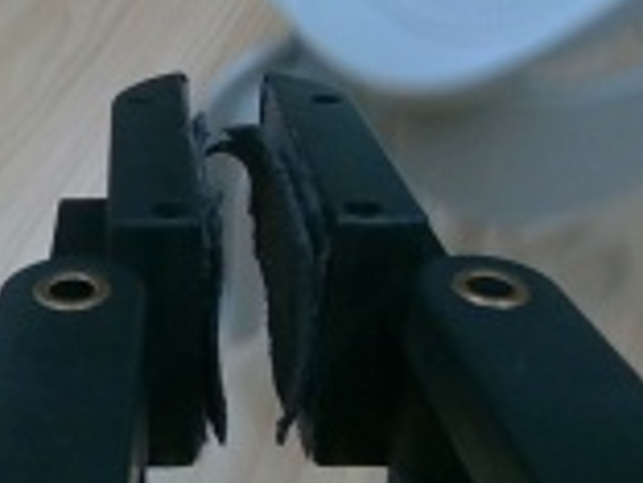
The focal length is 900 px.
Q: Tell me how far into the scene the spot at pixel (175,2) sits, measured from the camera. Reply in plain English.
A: Looking through the camera, the spot at pixel (175,2) is about 31.4 centimetres away.
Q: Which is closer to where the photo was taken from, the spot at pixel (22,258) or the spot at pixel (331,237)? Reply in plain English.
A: Of the spot at pixel (22,258) and the spot at pixel (331,237), nearest the camera position is the spot at pixel (331,237).
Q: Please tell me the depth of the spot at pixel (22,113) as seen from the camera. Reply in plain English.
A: Seen from the camera, the spot at pixel (22,113) lies at a depth of 28.2 centimetres.
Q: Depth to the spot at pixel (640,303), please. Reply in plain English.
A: The spot at pixel (640,303) has a depth from the camera of 24.9 centimetres.
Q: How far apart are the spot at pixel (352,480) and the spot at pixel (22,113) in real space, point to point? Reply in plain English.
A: As the crow flies, the spot at pixel (352,480) to the spot at pixel (22,113) is 15.6 centimetres.
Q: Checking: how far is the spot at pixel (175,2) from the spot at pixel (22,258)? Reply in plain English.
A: In the real scene, the spot at pixel (175,2) and the spot at pixel (22,258) are separated by 11.6 centimetres, point to point.
